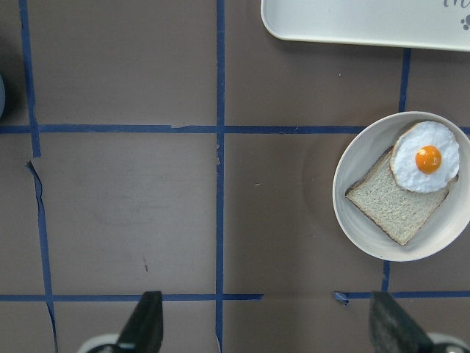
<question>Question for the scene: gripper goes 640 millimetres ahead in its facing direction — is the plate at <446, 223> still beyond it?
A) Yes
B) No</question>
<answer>B</answer>
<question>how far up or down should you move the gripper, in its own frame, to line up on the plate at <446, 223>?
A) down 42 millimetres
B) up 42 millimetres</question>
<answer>A</answer>
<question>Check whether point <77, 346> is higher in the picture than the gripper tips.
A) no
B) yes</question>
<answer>A</answer>
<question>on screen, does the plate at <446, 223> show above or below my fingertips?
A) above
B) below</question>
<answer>A</answer>
